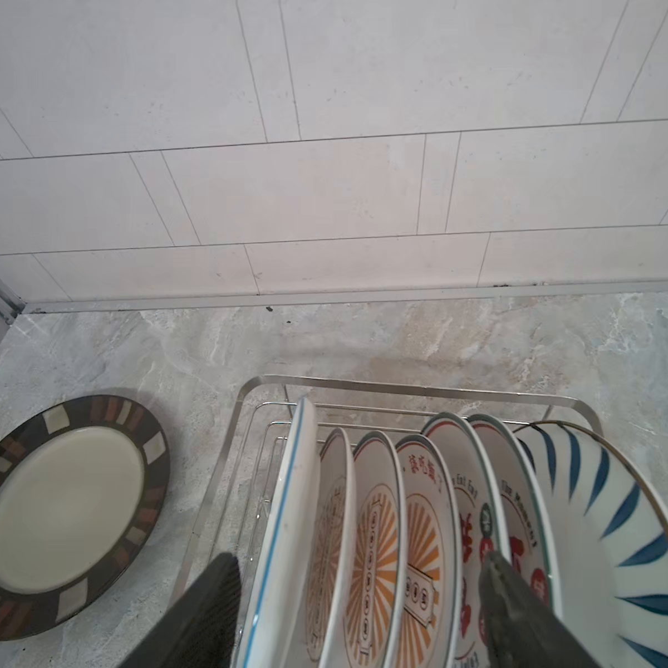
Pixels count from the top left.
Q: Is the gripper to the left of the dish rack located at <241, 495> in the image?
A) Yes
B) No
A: B)
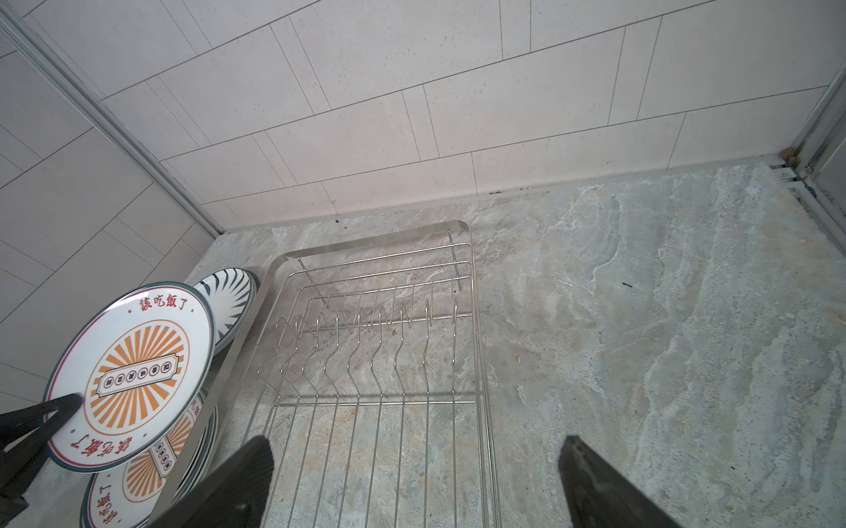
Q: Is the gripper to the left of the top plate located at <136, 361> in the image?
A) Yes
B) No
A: B)
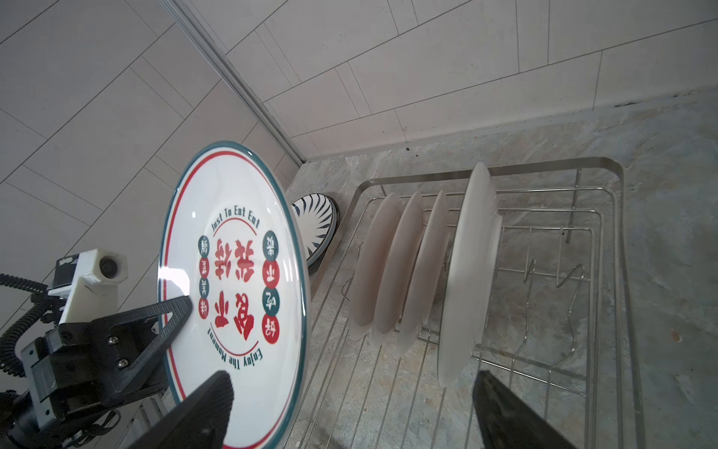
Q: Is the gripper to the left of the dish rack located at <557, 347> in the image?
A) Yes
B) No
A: A)
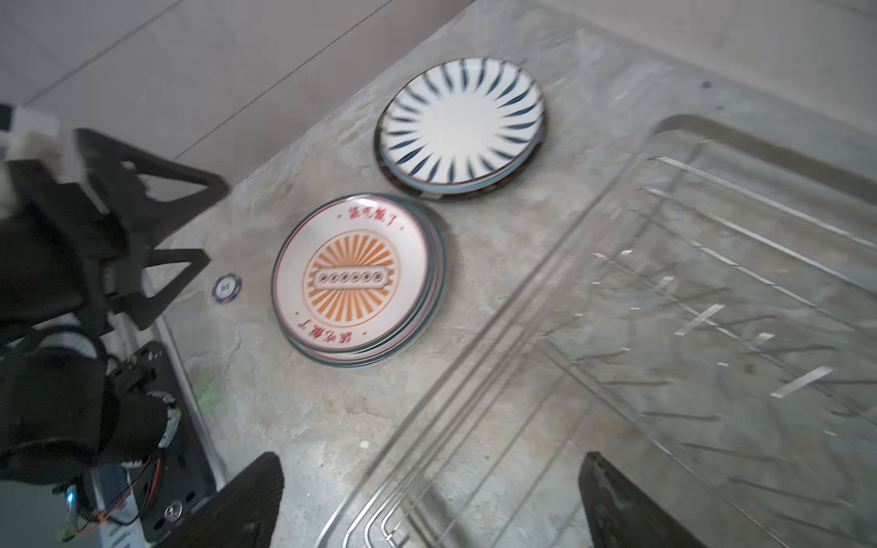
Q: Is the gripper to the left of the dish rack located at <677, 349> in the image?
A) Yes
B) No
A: A)
